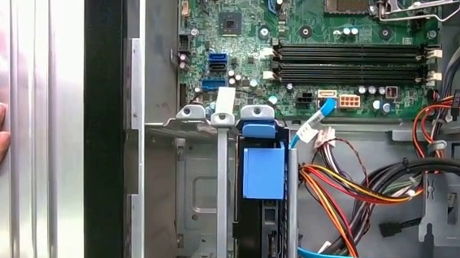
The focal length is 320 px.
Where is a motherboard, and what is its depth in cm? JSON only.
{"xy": [288, 32], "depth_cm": 30.5}
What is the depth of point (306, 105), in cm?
30.5
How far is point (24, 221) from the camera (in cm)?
33.0
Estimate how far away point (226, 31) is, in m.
0.305
